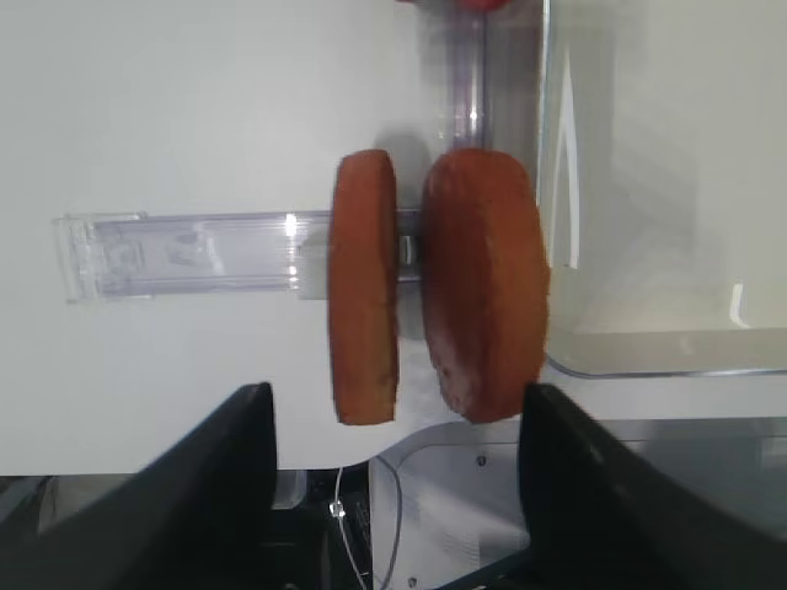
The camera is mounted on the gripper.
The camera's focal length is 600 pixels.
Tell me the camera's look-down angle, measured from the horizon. 71 degrees
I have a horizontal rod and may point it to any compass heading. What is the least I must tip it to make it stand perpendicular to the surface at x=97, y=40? 90 degrees
